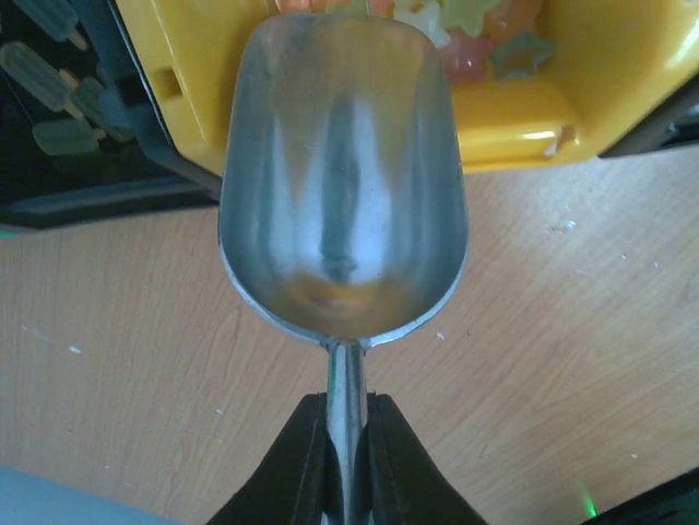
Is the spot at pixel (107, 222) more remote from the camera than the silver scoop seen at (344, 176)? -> yes
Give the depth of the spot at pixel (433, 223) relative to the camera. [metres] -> about 0.097 m
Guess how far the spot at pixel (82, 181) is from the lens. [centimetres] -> about 16.9 cm
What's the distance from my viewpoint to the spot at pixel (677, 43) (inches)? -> about 3.6 in
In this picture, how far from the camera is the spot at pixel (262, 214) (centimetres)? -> about 9.8 cm
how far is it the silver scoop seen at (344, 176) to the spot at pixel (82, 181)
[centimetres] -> about 12.5 cm
